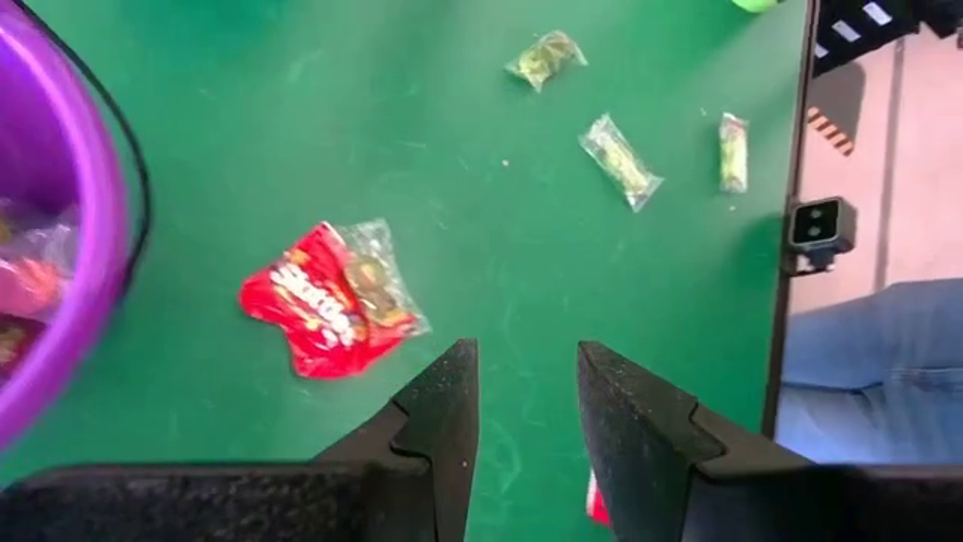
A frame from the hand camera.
- Relative to the point where the closed fingertips meet, find the position of the red candy packet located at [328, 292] along the camera axes x forward, y right, z down. Give the answer in centimetres.
= (16.5, -9.9, -0.9)
- where's the purple cup relative to the fingertips? xyz in centimetres, axes x forward, y right, z down
= (10.7, -21.1, -6.2)
